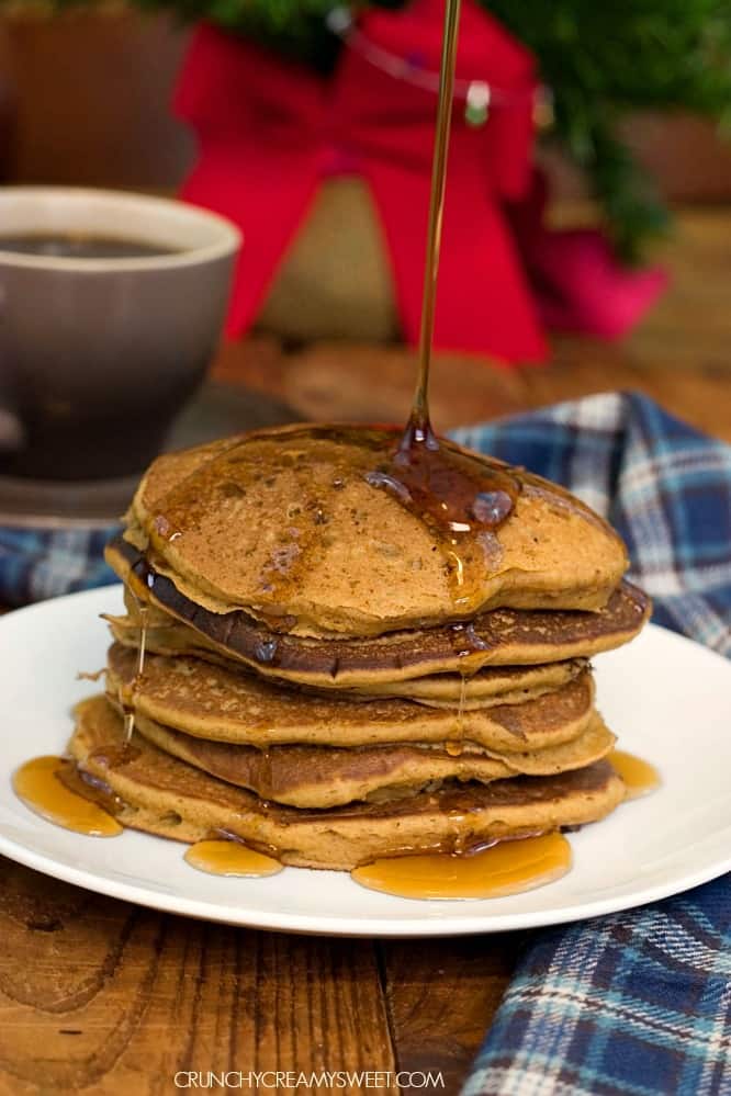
What distance separates the stack of pancakes from the camera?
(A) 24.7 centimetres
(B) 6.2 centimetres
(C) 12.4 centimetres
(D) 49.3 centimetres
Answer:
(D) 49.3 centimetres
I want to know how far the pancake seen at 333,828 is from the camera.
(A) 49.6 centimetres
(B) 32.8 centimetres
Answer:
(A) 49.6 centimetres
How far does the camera sit from the syrup puddle on plate seen at 471,870?
(A) 31.9 centimetres
(B) 49.7 centimetres
Answer:
(B) 49.7 centimetres
Give the depth of the spot at pixel 379,720 relative to the camera.
(A) 49.8 centimetres
(B) 26.8 centimetres
Answer:
(A) 49.8 centimetres
Depth check: is the spot at pixel 54,555 in front of the spot at pixel 283,599 from the camera's point of view?
(A) Yes
(B) No
Answer:
(B) No
The spot at pixel 295,695 is how far from the camera?
(A) 27.6 centimetres
(B) 15.1 centimetres
(C) 50.8 centimetres
Answer:
(C) 50.8 centimetres
From the spot at pixel 283,599, how far is the stack of pancakes seen at 356,655?
Answer:
1.8 centimetres
